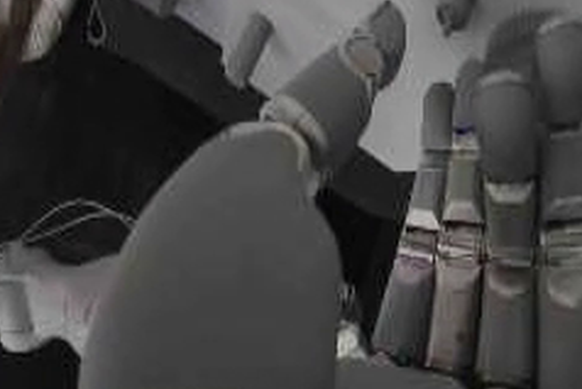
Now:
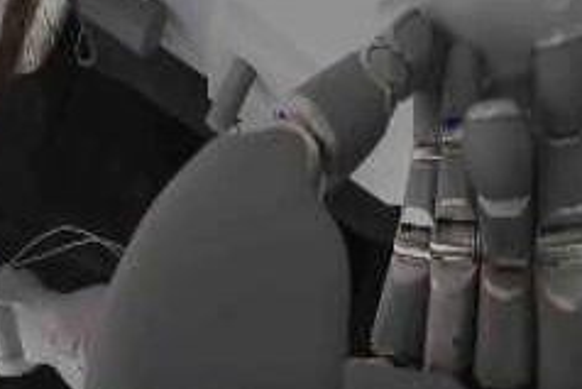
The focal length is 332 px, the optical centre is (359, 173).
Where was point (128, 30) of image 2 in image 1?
out of view
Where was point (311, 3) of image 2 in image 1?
out of view
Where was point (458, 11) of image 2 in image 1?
out of view
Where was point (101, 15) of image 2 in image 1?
out of view
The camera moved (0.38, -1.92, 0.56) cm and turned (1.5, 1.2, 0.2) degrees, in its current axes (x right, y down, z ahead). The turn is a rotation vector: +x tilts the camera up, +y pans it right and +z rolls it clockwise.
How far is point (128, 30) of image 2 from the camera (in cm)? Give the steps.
Match in image 1: out of view, so can't triangulate
Estimated depth ≈ 17.6 cm
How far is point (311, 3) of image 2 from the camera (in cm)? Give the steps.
Match in image 1: out of view, so can't triangulate
Estimated depth ≈ 13.4 cm
